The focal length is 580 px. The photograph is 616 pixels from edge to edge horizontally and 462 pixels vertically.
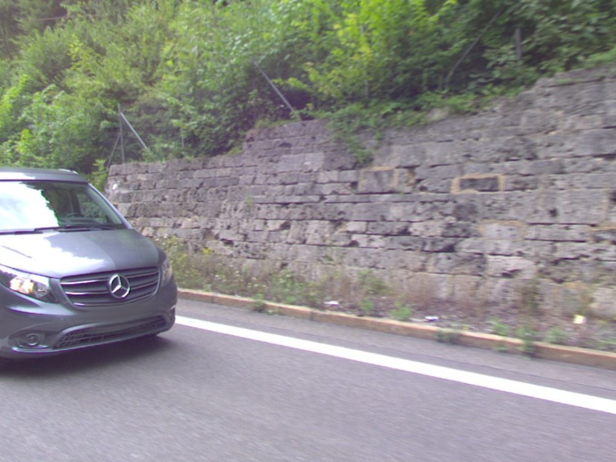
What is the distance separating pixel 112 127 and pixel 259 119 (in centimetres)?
518

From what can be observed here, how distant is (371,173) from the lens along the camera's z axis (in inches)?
327

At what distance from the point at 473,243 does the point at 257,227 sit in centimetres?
373

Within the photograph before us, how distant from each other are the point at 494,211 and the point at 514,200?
0.27m

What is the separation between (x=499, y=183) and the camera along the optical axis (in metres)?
7.06

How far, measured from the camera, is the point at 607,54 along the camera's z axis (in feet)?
22.0

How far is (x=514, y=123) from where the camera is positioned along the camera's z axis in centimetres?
707

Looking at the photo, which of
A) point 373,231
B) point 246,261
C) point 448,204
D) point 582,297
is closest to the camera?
point 582,297

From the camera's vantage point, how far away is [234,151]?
38.7ft

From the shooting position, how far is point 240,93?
428 inches

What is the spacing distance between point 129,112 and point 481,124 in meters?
10.6

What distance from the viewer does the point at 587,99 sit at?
6.63 meters

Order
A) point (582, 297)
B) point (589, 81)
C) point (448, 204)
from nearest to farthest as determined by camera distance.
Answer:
1. point (582, 297)
2. point (589, 81)
3. point (448, 204)

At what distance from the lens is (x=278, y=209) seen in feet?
30.7

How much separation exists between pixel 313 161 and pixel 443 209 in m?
2.44

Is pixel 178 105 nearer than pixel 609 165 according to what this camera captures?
No

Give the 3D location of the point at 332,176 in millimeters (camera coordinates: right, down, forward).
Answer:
(375, -808, 8723)

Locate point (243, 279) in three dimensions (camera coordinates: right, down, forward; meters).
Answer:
(-1.02, 0.74, 9.24)

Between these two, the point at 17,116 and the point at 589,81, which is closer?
the point at 589,81

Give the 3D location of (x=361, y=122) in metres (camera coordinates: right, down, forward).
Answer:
(0.79, -1.56, 8.52)

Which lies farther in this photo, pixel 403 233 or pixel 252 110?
pixel 252 110

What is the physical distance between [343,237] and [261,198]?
1877 mm

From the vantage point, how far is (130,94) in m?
14.4
